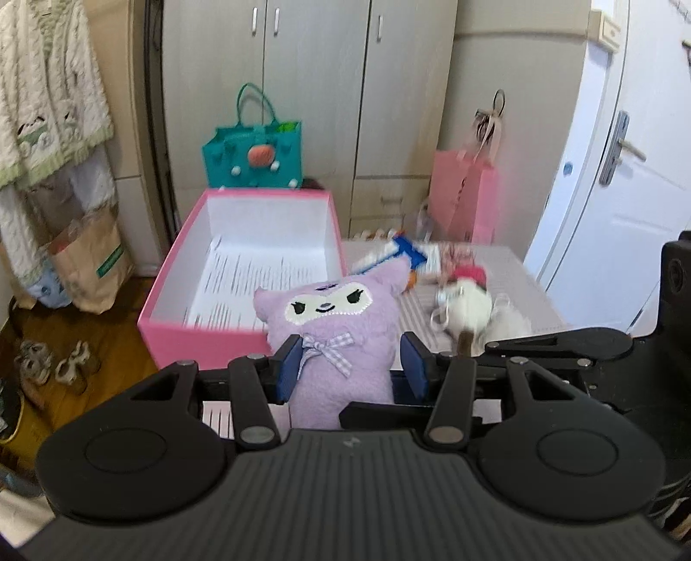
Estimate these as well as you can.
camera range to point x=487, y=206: 35.8 in
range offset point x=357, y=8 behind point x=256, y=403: 30.5 in
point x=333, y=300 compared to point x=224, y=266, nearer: point x=333, y=300
